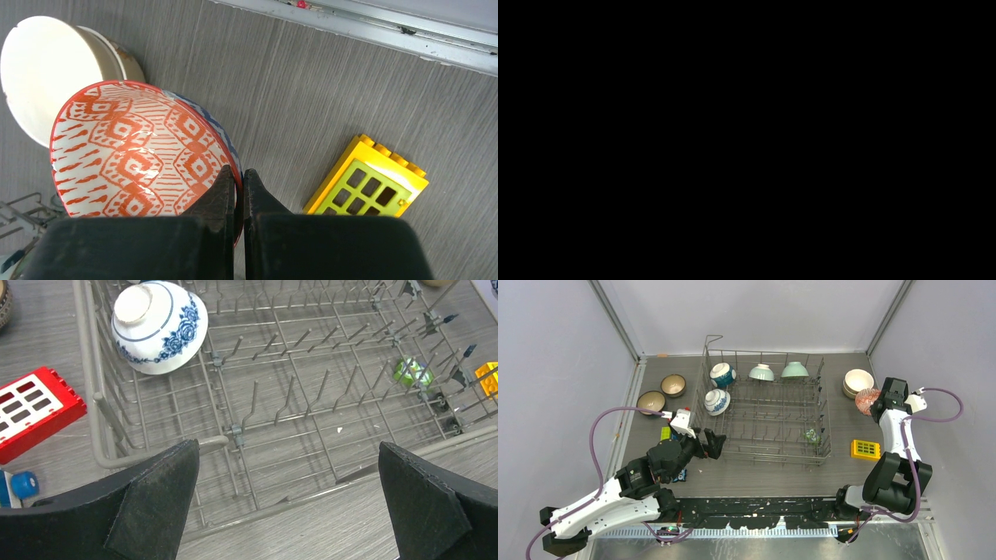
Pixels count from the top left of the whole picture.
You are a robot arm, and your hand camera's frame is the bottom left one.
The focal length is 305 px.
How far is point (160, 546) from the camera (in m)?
0.107
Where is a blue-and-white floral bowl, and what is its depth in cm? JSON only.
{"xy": [157, 327], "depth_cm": 32.6}
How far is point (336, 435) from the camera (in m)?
0.457
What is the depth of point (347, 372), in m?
0.512
